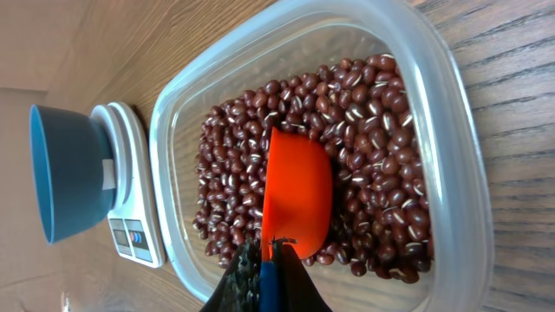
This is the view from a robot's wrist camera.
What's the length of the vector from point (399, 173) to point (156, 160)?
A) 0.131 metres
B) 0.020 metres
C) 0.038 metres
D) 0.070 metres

A

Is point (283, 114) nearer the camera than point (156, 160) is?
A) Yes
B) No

A

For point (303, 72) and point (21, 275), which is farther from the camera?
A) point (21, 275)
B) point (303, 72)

A

